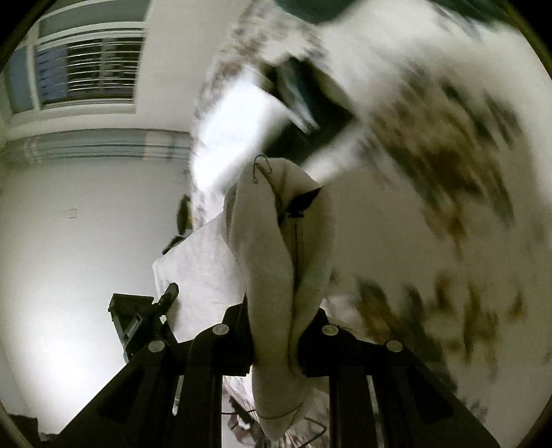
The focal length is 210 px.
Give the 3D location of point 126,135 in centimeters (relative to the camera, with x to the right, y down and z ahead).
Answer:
(-144.1, -96.6, 151.8)

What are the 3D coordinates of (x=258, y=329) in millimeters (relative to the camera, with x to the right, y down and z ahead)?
(-7, 39, 82)

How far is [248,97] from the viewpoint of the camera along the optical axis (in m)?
0.311

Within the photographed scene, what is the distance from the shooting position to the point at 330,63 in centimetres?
30.6

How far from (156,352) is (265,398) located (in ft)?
0.176

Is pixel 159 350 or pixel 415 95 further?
pixel 415 95

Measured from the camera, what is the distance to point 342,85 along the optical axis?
0.963 ft

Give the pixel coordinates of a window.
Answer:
(90, 69)

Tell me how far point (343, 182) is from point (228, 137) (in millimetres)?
223

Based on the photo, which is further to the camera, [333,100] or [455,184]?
[333,100]

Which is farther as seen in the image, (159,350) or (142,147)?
(142,147)

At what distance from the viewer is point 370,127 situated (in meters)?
0.266

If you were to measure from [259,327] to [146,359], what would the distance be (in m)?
0.048

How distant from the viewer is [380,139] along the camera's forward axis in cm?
25.5

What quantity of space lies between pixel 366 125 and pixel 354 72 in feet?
0.363

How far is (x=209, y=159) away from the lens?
0.408 meters

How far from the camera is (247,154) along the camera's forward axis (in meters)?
0.337

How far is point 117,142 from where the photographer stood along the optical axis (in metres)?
1.525
